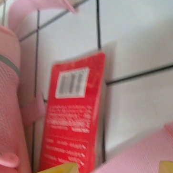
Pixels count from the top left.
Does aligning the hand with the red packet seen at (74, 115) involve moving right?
Nope.
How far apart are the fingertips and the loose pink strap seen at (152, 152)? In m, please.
0.046 metres.
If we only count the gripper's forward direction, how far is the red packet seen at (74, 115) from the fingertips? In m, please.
0.076 metres.
